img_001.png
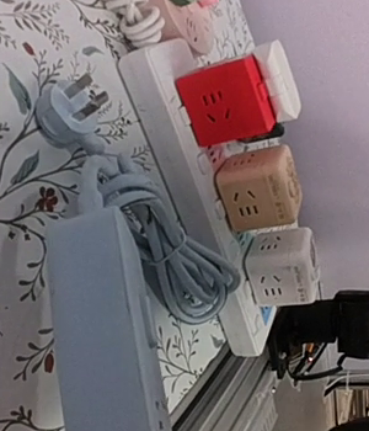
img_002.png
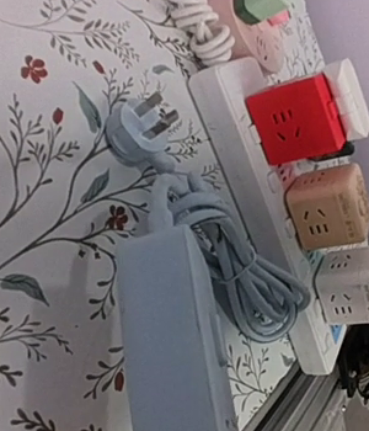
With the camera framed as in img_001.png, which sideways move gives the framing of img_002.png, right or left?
left
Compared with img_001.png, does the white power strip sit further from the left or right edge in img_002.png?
left
